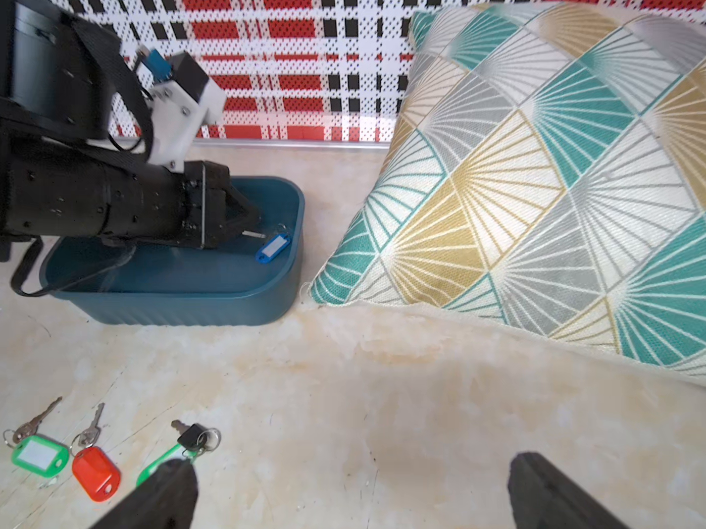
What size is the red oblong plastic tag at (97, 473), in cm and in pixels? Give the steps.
True size: about 4.7 cm
Endpoints: (80, 450), (113, 495)
Size in pixels = sqrt((113 - 80)^2 + (495 - 450)^2) = 56 px
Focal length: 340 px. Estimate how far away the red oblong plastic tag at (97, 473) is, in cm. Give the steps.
Depth = focal length * true size / size in pixels = 340 * 4.7 / 56 = 28.5 cm
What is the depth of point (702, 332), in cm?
22.8
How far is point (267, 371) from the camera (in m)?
0.324
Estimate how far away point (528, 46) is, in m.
0.303
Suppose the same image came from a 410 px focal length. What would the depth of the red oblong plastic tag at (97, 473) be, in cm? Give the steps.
Depth = focal length * true size / size in pixels = 410 * 4.7 / 56 = 34.4 cm
